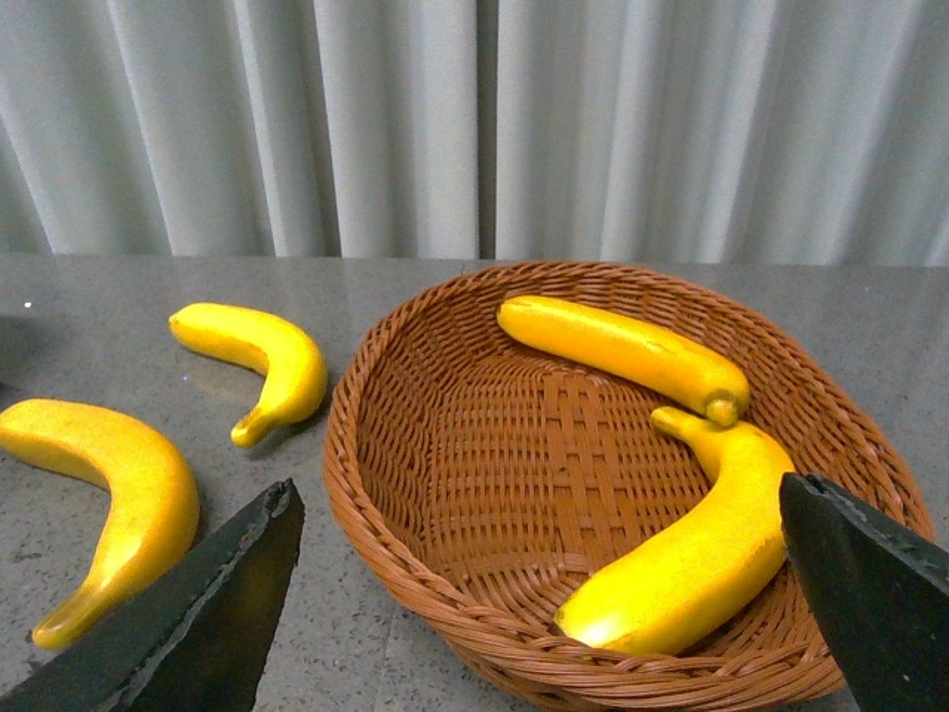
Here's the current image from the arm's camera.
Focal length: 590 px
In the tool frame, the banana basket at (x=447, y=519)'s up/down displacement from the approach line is 14.5 cm down.
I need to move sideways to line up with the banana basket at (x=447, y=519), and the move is 2.2 cm left.
